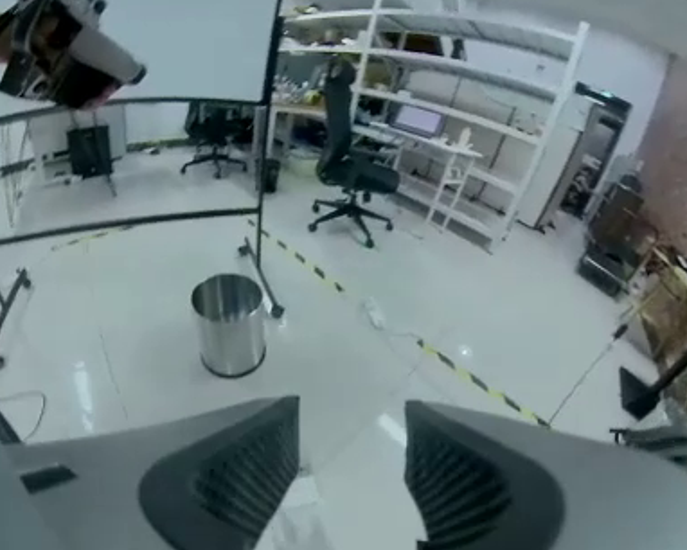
<question>What's the depth to the spot at 132,216 in m?</question>
<answer>1.70</answer>
<question>What's the depth to the spot at 213,248 in m?</question>
<answer>1.56</answer>
<question>What's the depth to the spot at 540,124 in m?</question>
<answer>1.91</answer>
